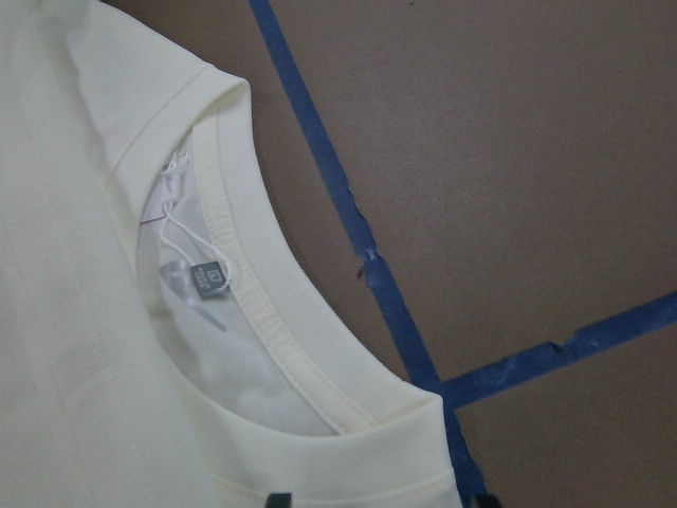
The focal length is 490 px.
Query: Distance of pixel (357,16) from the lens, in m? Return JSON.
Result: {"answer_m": 0.254}
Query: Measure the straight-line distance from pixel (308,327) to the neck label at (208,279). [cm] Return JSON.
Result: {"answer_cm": 4.5}
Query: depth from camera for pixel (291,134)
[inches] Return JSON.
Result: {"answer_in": 8.9}
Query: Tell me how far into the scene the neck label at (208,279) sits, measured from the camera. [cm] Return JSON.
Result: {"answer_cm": 19.5}
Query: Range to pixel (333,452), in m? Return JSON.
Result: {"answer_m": 0.164}
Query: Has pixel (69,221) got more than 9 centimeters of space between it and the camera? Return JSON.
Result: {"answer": true}
